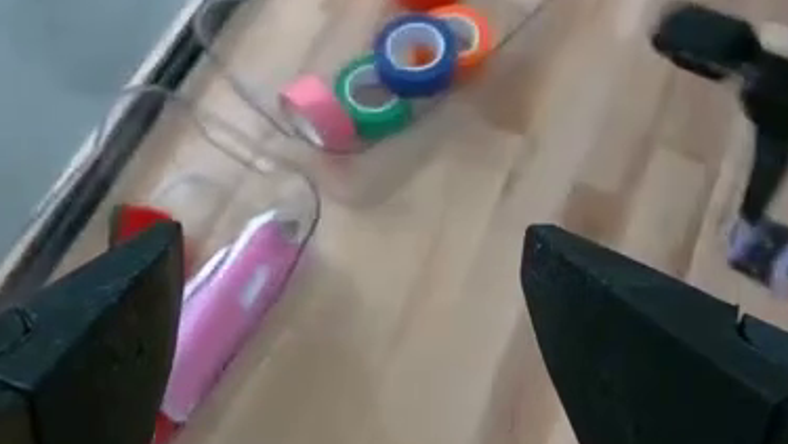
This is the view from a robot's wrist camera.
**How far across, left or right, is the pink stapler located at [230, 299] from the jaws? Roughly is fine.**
Left by 0.05 m

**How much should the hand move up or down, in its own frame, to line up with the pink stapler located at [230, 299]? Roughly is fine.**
Down by 0.16 m

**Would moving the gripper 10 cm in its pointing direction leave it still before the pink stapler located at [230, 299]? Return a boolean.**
True

